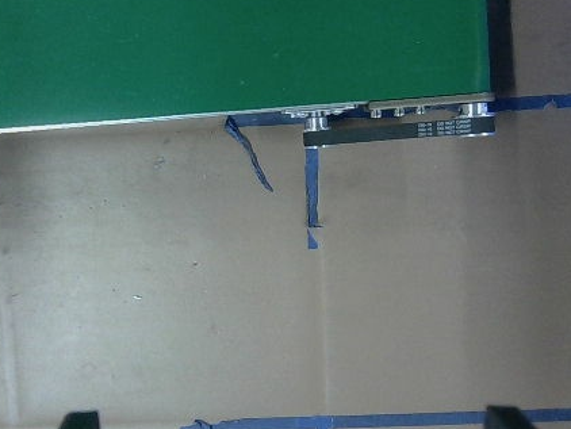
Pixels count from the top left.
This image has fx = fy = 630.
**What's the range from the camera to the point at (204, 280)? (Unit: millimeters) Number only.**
493

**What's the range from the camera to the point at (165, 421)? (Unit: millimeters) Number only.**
504

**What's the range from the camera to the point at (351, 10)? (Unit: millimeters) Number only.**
404

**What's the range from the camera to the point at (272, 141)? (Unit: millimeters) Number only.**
482

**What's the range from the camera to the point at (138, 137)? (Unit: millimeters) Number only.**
480

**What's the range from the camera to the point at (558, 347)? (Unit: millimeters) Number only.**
502

